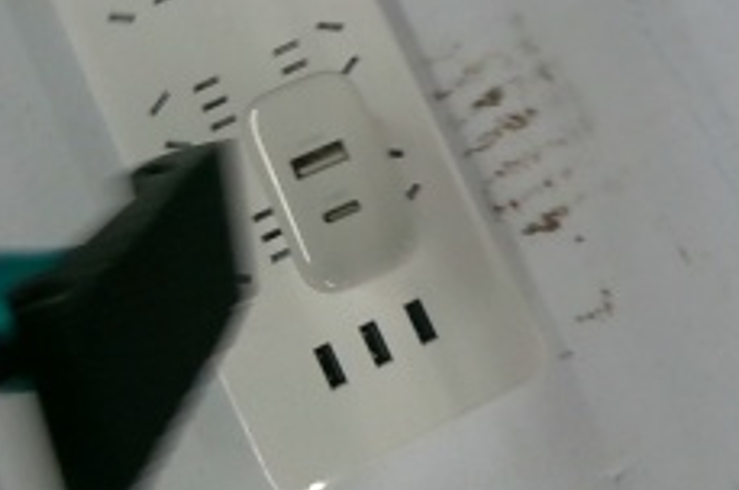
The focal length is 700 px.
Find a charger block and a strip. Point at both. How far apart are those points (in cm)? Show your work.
Charger block: at (327, 195), depth ~ 20.0 cm
Strip: at (263, 95), depth ~ 20.2 cm
Offset across the image ~ 3.5 cm
Depth offset = 20.2 - 20.0 = 0.2 cm
Distance = sqrt(offset across the image**2 + depth offset**2) = sqrt(3.5**2 + 0.2**2) = 3.5 cm
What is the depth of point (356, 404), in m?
0.195
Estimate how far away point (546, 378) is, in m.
0.227
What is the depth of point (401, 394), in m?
0.196
